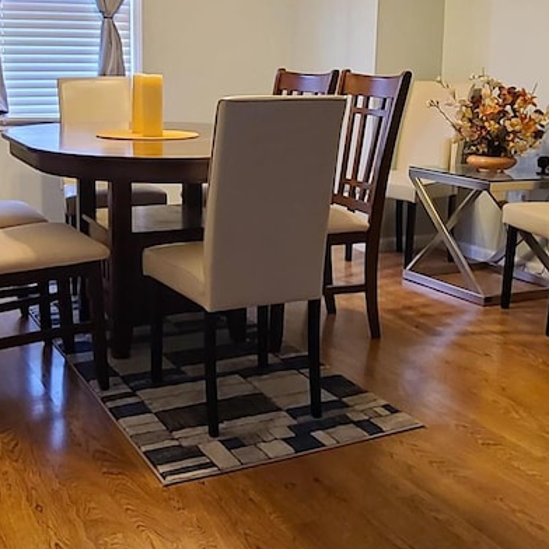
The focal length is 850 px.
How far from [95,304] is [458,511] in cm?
128

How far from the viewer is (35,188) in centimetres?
484

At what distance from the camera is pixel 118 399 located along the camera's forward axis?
8.85 feet

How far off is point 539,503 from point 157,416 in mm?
1099

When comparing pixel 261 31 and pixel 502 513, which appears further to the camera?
pixel 261 31

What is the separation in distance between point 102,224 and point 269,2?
2.56 m

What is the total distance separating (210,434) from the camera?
2.47 m

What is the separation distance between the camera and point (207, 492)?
7.18ft

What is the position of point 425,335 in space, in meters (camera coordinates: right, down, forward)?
(0.60, 0.24, 3.44)

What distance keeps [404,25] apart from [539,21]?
31.4 inches

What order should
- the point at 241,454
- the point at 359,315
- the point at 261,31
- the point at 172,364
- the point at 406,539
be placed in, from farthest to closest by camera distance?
the point at 261,31 > the point at 359,315 > the point at 172,364 > the point at 241,454 > the point at 406,539

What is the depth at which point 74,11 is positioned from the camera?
4.74 metres

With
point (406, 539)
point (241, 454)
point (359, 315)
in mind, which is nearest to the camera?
point (406, 539)

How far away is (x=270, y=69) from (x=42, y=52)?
1.44m

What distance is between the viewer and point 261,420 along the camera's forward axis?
2.58 metres

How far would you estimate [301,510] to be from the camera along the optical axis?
212 centimetres

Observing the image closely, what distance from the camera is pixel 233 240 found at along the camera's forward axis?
7.73 ft

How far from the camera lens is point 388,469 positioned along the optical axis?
7.66 ft

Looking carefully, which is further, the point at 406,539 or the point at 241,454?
the point at 241,454

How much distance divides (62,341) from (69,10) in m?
2.36

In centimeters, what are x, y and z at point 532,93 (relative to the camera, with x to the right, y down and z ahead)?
(132, -92, 430)

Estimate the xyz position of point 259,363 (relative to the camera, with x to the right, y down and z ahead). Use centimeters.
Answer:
(-5, 31, 298)

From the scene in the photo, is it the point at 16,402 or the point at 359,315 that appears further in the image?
the point at 359,315
